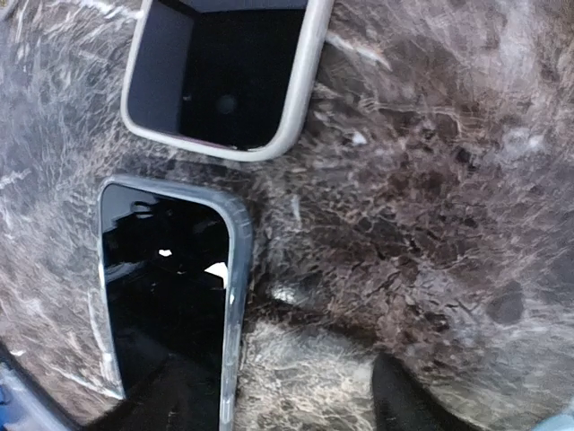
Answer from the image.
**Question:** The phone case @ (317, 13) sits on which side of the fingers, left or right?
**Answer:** right

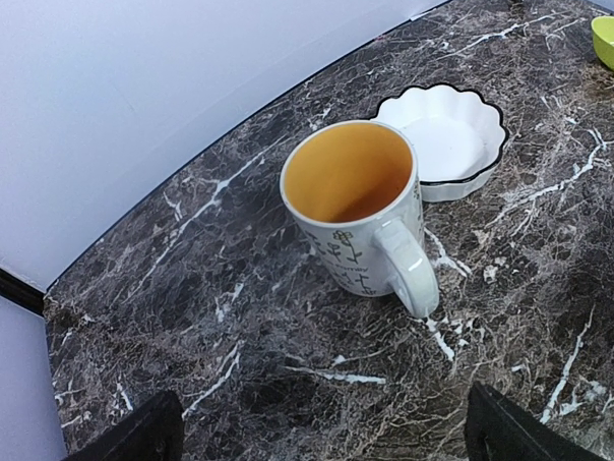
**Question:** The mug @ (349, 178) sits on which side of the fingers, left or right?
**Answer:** right

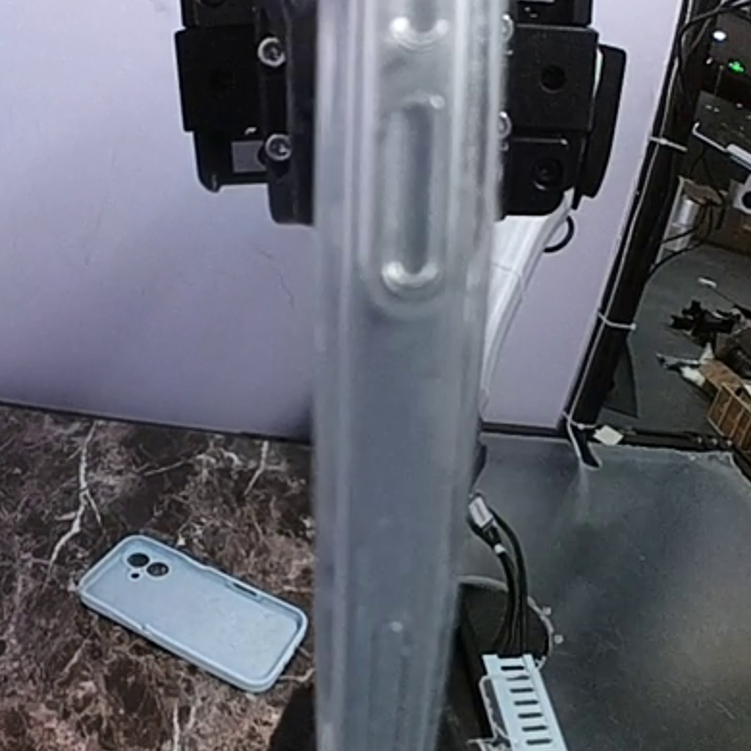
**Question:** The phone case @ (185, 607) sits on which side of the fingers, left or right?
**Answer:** left

